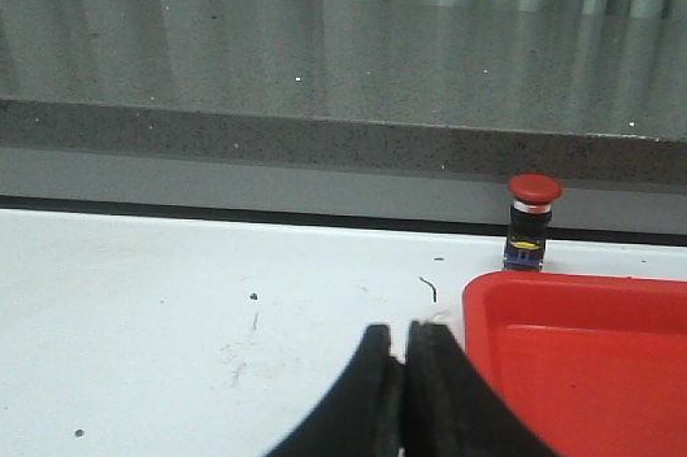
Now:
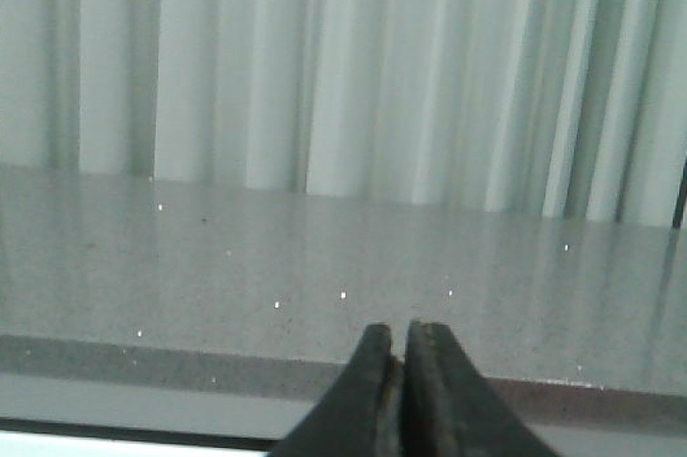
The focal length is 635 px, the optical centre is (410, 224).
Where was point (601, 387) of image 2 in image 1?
[657, 139]
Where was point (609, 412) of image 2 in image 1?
[663, 167]
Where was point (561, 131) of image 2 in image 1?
out of view
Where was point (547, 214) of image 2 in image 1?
[587, 13]
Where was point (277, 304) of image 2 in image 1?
[298, 78]
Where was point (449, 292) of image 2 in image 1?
[484, 71]
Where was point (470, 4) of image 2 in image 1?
out of view
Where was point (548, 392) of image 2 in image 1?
[597, 147]
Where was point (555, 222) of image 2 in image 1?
[596, 18]
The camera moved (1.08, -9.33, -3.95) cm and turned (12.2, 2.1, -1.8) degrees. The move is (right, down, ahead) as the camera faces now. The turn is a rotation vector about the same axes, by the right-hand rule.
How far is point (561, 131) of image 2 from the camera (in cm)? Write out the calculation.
Match in image 1: out of view, so can't triangulate
Estimated depth ≈ 116.0 cm
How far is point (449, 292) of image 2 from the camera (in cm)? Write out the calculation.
Match in image 1: (484, 71)
Lens distortion: small
Corrected for the turn = (484, 71) rotated by (-12.2, -2.1, 1.8) degrees = (461, 211)
Shift in y = 211 - 292 = -81 px
Pixels from centre = 211 - 224 = -13 px
Depth = (focal length * move down - pixels from centre * move ahead) / shift = (635 * (-9.33) - (-13) * (-3.95)) / (-81) = (-5924.55 - 51.35) / (-81) = -5975.9 / (-81) = 73.8 cm
